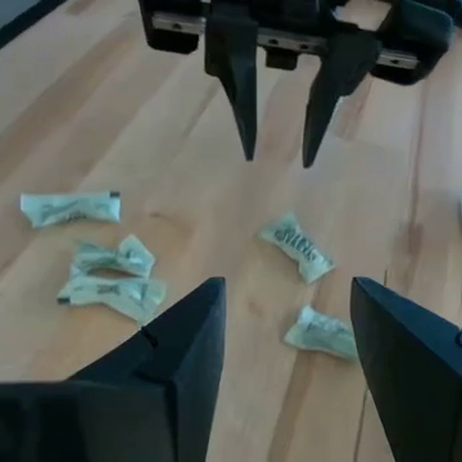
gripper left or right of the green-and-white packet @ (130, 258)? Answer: right
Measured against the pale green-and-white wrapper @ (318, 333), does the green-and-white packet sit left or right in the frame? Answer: left
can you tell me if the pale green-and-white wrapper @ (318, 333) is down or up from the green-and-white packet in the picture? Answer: down
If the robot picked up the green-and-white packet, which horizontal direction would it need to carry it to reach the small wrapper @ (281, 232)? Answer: right
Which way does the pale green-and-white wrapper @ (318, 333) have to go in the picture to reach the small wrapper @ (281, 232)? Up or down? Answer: up
